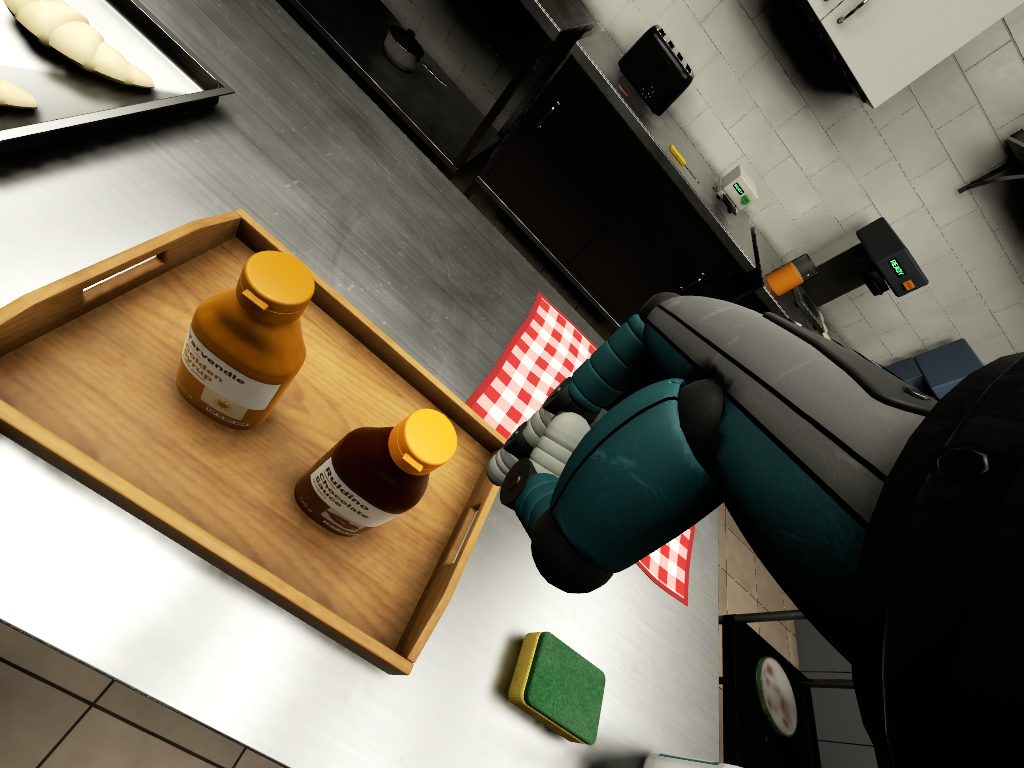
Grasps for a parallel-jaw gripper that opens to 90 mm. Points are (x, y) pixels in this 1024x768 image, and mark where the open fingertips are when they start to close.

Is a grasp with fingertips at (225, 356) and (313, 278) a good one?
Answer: Yes

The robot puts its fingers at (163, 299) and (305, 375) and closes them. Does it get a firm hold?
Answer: No

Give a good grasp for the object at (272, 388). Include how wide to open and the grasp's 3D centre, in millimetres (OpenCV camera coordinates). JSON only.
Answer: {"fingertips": [[220, 267], [308, 345]], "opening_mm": 66, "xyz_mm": [-152, -47, 271]}

